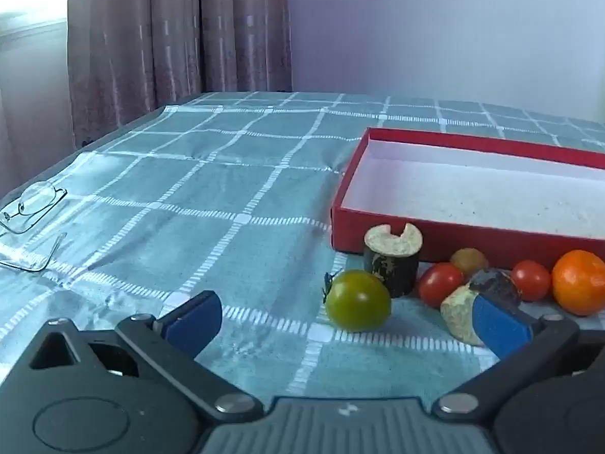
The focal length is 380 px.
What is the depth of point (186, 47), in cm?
87.9
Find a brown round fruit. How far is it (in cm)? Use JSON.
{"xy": [467, 260], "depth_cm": 22.7}
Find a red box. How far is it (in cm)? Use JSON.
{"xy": [515, 202], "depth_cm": 33.1}
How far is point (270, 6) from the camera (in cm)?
124.3
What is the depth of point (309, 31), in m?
1.292
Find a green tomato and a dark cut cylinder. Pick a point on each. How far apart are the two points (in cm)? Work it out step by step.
Green tomato: pixel (357, 299), depth ~ 18.9 cm
Dark cut cylinder: pixel (390, 257), depth ~ 21.5 cm
Difference across the image ~ 2.6 cm
Depth difference = 21.5 - 18.9 = 2.6 cm
Total distance = sqrt(difference across the image**2 + depth difference**2) = sqrt(2.6**2 + 2.6**2) = 3.7 cm
